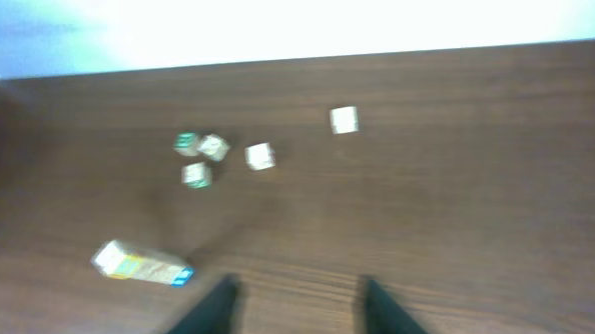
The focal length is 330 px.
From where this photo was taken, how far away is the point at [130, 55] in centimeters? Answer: approximately 68.4 centimetres
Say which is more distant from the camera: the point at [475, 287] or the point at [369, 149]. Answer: the point at [369, 149]
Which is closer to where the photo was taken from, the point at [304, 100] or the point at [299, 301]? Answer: the point at [299, 301]
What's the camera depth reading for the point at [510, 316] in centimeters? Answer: approximately 37.6 centimetres
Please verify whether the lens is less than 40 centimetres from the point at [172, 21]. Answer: no
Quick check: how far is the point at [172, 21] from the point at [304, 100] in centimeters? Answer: approximately 27.6 centimetres
